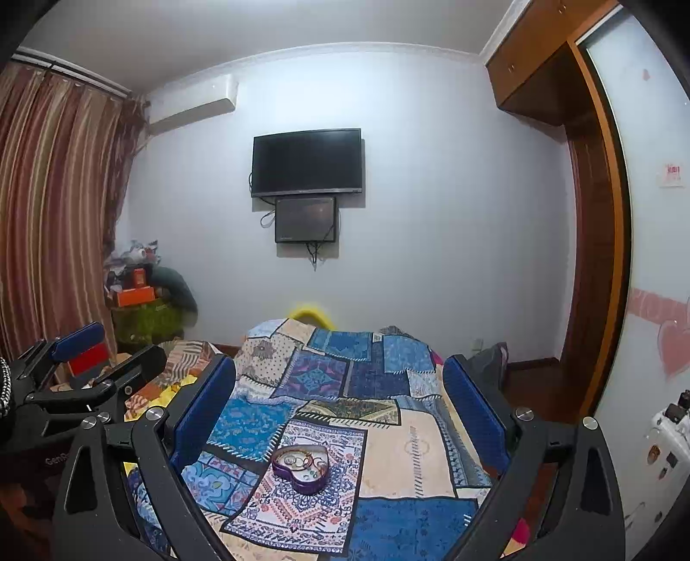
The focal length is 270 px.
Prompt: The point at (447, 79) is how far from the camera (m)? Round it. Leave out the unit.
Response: 1.42

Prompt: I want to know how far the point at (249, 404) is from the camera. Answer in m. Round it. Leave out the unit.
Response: 0.65

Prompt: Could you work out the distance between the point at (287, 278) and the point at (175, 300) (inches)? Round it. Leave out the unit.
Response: 34

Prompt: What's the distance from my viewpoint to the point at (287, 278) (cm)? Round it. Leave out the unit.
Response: 177

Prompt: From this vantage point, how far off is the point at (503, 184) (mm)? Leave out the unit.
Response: 1510

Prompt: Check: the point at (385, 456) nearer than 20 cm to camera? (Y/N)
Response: N.

